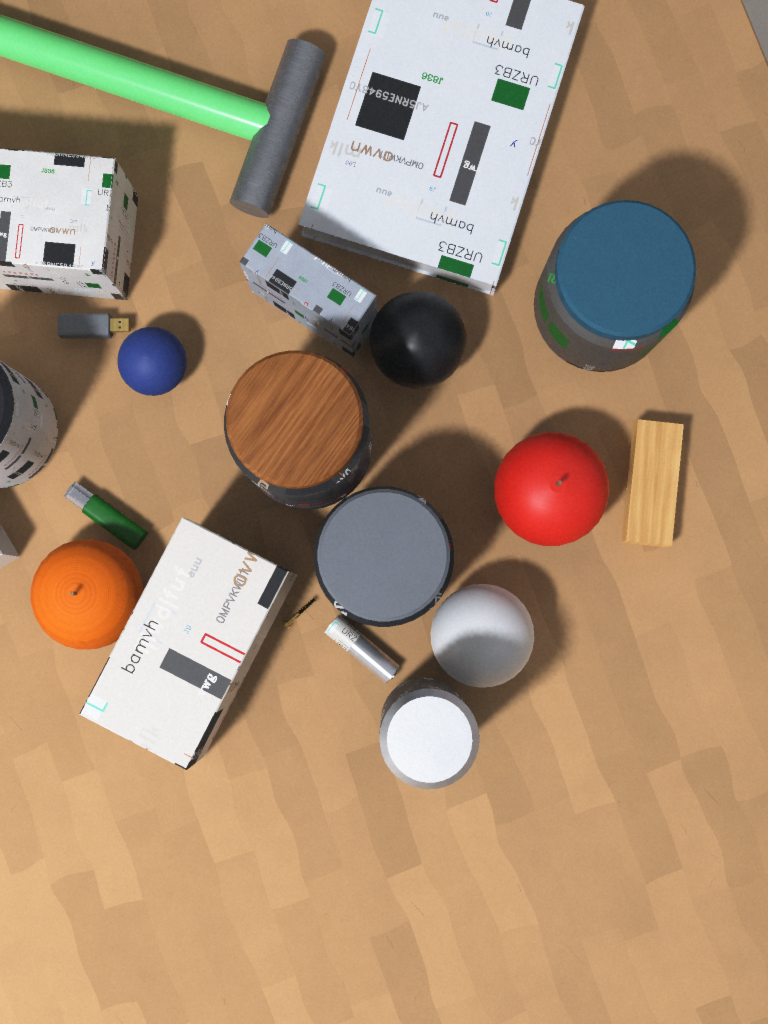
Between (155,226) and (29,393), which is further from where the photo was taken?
(155,226)

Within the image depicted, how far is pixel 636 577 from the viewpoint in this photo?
850mm

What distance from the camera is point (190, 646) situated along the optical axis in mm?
775

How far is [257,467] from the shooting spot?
0.73 metres

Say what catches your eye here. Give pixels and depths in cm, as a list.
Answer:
- ball (417,340): 80.2 cm

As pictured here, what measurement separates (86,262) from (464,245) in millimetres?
231

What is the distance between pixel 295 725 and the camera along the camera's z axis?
0.84m

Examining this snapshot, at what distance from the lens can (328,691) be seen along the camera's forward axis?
0.85 meters

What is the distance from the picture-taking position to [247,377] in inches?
28.78

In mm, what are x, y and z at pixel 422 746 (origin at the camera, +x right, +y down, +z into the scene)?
(20, 123, 710)

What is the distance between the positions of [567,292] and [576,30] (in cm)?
20.1

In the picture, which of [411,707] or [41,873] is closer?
[411,707]

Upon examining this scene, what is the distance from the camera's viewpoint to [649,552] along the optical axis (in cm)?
85.1

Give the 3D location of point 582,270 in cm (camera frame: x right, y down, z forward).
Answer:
(11.2, -13.7, 76.3)

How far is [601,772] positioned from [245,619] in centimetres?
24.6

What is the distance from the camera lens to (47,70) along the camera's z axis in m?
0.86

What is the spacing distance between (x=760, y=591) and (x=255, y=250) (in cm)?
37.7

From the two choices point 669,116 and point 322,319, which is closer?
point 322,319
